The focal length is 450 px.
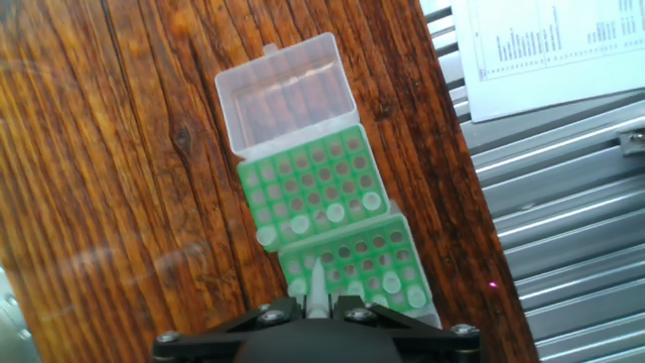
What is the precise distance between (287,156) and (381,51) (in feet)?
0.77

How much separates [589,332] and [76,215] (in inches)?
26.41

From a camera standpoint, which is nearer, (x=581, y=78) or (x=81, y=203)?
(x=581, y=78)

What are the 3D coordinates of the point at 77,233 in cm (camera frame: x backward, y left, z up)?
(-62.3, 33.8, -7.6)

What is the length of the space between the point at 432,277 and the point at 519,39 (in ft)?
0.98

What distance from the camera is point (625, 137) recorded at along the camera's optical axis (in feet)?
1.72

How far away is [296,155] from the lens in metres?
0.38

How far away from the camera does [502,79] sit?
1.757 ft

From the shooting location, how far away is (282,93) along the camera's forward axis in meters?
0.54

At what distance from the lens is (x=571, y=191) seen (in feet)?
1.76

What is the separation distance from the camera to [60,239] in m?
0.63

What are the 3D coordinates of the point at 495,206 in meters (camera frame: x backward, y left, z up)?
(-0.548, -0.204, -0.034)

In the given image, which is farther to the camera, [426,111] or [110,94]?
[110,94]

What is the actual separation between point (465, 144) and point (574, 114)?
0.415 feet

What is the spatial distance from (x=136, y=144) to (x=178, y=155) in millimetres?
60

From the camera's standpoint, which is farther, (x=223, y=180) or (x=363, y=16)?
(x=223, y=180)

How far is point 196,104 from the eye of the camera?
0.59m

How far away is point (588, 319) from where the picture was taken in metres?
0.55

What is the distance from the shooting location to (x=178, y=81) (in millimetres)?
587

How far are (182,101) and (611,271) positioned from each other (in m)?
0.56

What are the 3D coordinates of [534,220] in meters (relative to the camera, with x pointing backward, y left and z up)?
(-0.544, -0.249, -0.051)
